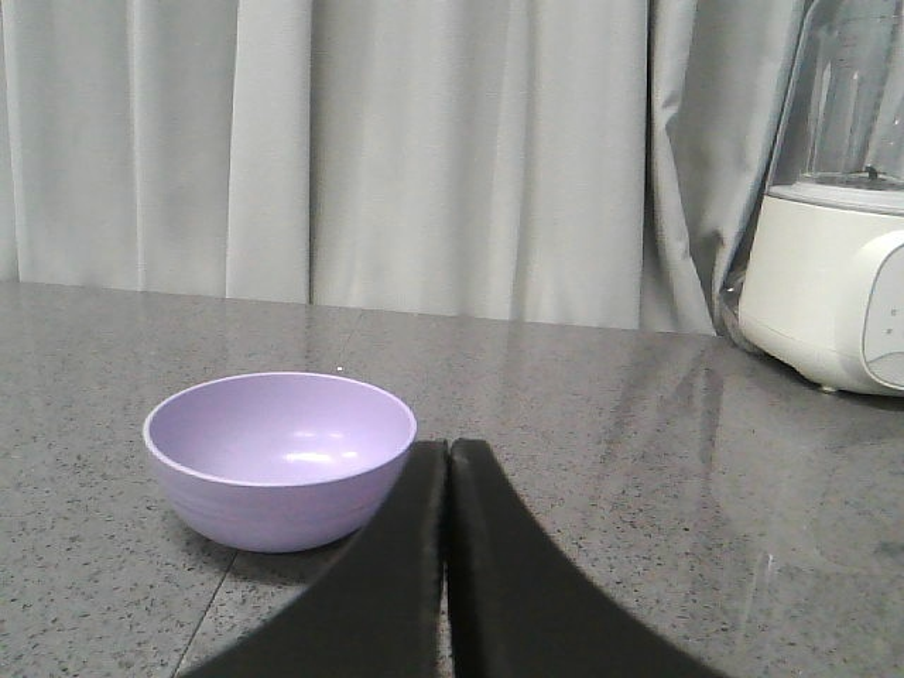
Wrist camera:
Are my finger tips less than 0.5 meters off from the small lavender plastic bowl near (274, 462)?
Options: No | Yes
Yes
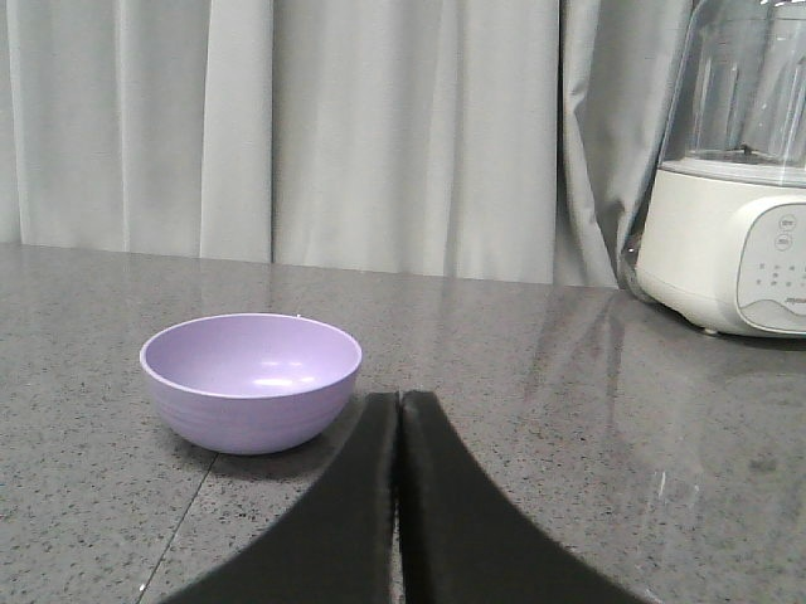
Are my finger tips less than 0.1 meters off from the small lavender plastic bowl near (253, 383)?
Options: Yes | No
No
